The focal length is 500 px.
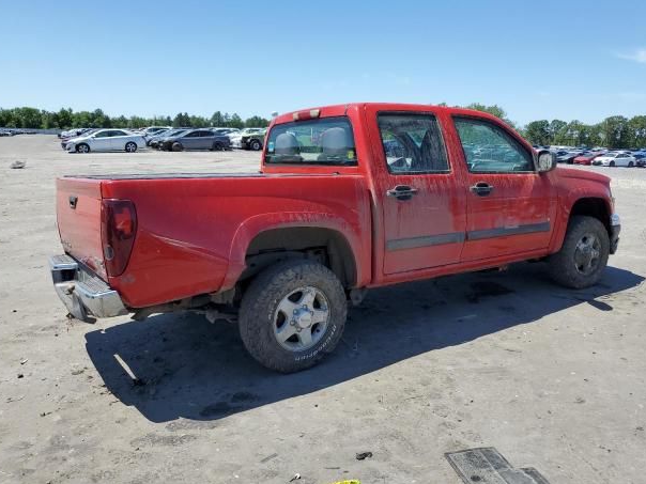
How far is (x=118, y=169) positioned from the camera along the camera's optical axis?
1833 cm

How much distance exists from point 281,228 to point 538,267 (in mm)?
4414

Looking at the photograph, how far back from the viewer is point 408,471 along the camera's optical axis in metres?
2.51

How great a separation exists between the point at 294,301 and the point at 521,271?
3.85 m

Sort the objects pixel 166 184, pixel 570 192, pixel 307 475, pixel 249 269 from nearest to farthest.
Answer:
pixel 307 475
pixel 166 184
pixel 249 269
pixel 570 192

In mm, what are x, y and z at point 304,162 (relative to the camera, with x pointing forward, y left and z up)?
(4557, 168, 713)

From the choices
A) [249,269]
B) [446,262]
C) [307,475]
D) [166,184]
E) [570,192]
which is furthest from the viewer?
[570,192]

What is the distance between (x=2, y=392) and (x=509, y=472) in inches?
124

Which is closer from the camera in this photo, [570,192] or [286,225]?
[286,225]

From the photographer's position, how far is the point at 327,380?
3.49 meters

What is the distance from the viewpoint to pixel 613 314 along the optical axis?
4.77 m

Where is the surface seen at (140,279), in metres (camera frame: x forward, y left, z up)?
(2.92, 1.05, -0.22)

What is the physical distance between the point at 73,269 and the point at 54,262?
9.8 inches

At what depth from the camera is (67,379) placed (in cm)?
349

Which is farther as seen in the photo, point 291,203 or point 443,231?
point 443,231

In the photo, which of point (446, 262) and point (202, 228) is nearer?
point (202, 228)

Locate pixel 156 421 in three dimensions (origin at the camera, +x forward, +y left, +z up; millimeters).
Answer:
(3002, 991, -1071)

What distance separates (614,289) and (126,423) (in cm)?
514

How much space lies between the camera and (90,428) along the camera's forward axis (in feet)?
9.53

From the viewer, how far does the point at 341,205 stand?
11.8 feet

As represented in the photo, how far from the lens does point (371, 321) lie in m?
4.64

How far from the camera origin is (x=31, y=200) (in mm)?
11310

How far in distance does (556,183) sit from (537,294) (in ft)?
3.94
